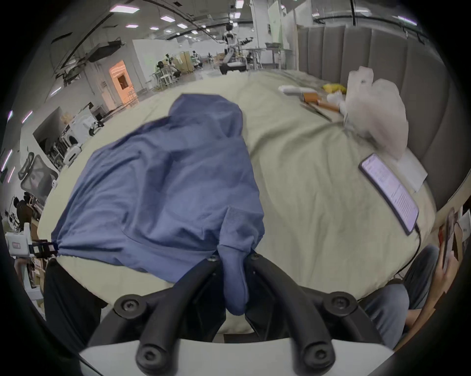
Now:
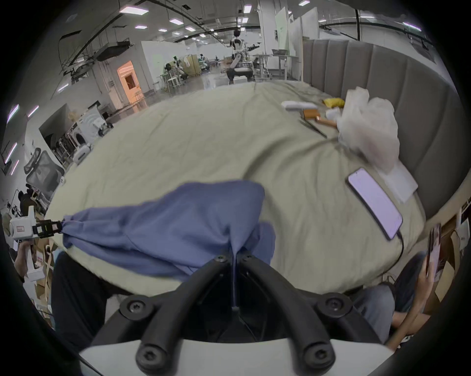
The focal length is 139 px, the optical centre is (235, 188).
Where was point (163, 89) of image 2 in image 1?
[156, 88]
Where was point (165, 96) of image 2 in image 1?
[158, 92]
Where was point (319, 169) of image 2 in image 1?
[329, 152]
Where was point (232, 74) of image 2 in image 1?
[225, 69]
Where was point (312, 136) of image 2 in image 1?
[315, 119]
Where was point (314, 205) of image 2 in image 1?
[329, 193]
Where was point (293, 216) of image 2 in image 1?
[306, 207]
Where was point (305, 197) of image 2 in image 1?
[317, 184]
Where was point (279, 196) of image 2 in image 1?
[287, 184]
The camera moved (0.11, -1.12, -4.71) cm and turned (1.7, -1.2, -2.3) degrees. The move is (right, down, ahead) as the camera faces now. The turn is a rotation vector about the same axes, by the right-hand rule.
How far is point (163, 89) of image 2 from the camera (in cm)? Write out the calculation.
In image 1: (156, 88)
Lens distortion: too large to triangulate
Depth by eye ≈ 455.5 cm
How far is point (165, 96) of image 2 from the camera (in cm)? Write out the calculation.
In image 1: (158, 92)
Lens distortion: too large to triangulate
Depth by eye ≈ 360.0 cm
